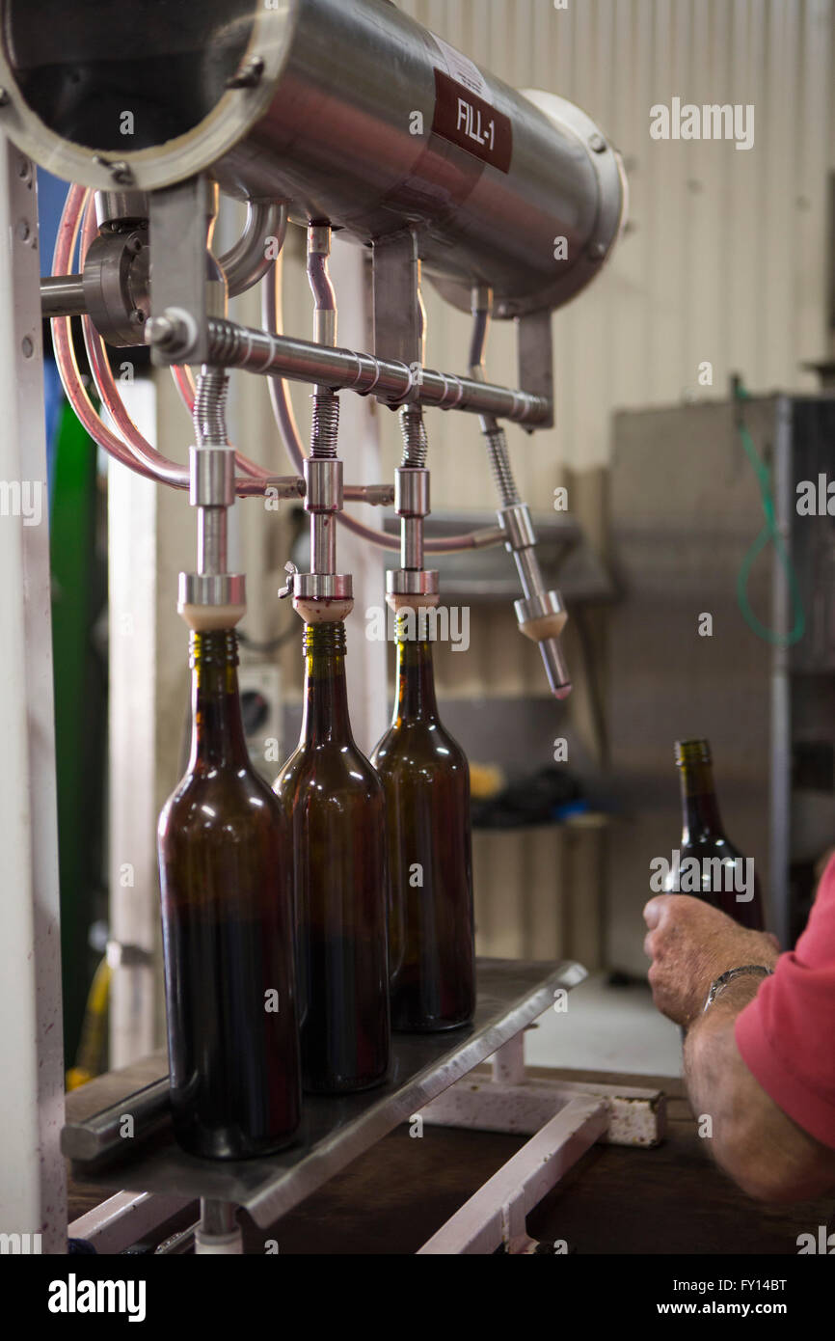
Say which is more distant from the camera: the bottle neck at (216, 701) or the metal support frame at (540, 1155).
The metal support frame.
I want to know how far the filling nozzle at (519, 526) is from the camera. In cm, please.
133.4 centimetres.
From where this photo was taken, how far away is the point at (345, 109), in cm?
108.2 centimetres.
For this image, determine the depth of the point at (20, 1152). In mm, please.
1065 millimetres.
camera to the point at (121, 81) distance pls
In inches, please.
41.6 inches.
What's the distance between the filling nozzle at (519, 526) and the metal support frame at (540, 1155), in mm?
438 millimetres.
